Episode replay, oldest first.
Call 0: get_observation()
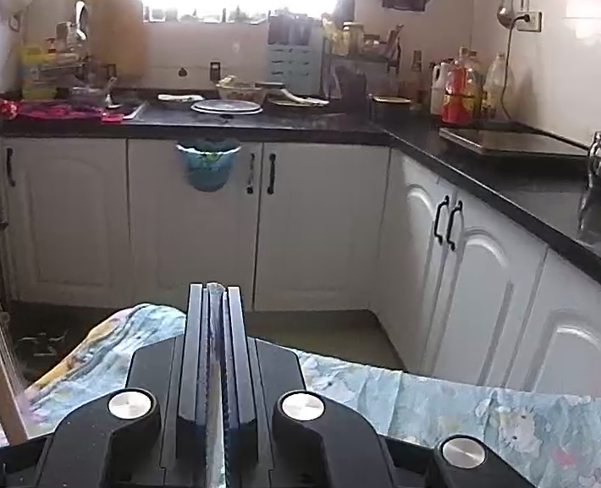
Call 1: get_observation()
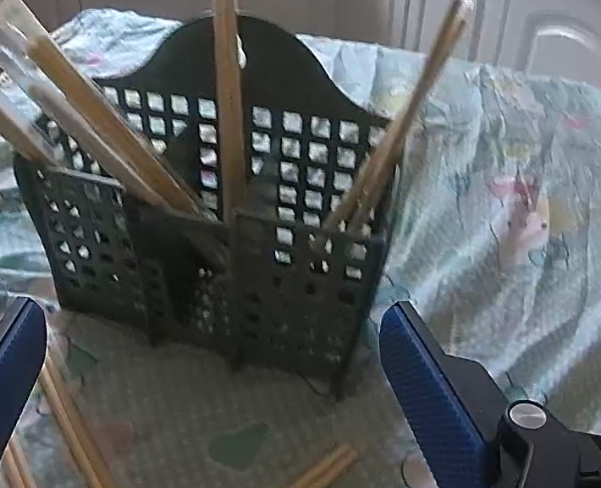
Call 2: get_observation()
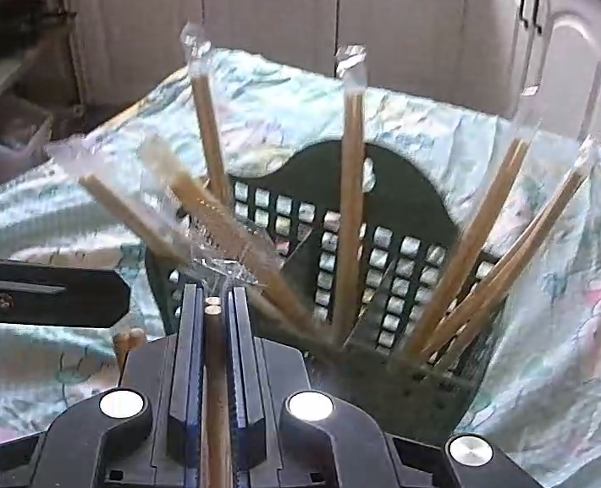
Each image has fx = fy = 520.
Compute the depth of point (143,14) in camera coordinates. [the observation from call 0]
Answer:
Along the camera's viewing axis, point (143,14) is 1.81 m out.
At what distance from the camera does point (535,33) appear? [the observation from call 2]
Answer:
From the lens, point (535,33) is about 1.07 m away.
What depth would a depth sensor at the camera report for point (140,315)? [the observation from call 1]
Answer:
From where the picture was taken, point (140,315) is about 0.28 m away.
